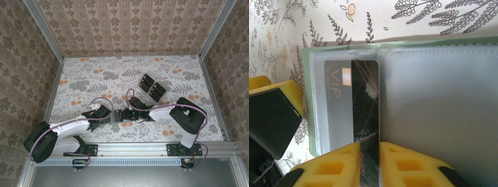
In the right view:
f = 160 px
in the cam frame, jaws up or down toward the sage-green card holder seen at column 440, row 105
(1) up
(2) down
(1) up
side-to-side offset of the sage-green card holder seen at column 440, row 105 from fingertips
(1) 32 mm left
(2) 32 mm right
(2) 32 mm right
